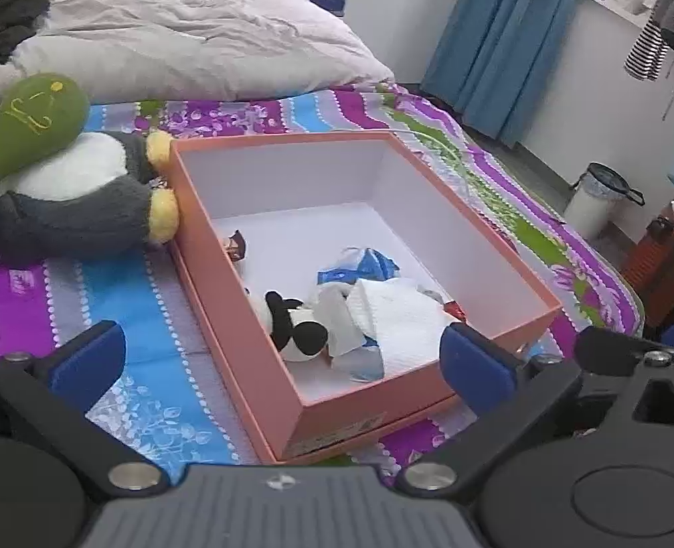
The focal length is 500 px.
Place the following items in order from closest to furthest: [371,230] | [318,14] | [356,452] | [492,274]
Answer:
1. [356,452]
2. [492,274]
3. [371,230]
4. [318,14]

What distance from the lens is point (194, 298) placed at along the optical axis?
0.495 metres

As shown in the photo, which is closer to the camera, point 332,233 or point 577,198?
point 332,233

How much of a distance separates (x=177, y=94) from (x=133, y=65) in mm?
88

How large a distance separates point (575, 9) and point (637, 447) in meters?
2.550

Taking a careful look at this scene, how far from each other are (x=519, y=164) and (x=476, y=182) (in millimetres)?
1625

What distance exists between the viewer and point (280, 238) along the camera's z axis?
2.059 ft

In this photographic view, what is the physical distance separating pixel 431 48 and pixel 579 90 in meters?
0.808

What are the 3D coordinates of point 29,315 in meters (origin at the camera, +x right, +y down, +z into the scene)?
(-0.302, 0.050, 0.433)

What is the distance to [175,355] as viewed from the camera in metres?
0.462

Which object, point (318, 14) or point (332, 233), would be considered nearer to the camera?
point (332, 233)

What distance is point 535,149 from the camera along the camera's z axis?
2.399 metres

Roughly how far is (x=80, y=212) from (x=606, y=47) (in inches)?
92.36

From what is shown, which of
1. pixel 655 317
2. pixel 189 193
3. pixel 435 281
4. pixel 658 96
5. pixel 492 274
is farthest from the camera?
pixel 658 96

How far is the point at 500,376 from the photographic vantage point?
0.104 meters

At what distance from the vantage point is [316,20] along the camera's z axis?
3.884ft

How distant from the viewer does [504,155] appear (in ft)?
7.780

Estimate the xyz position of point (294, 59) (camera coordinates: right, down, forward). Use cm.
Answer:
(-8.0, -42.2, 92.7)

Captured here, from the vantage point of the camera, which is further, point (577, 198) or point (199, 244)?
point (577, 198)

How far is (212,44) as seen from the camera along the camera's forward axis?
2.890ft

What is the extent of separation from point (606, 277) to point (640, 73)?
107.1cm

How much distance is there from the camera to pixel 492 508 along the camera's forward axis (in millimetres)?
57

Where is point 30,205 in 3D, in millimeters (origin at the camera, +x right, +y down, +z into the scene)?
(-307, -63, 434)
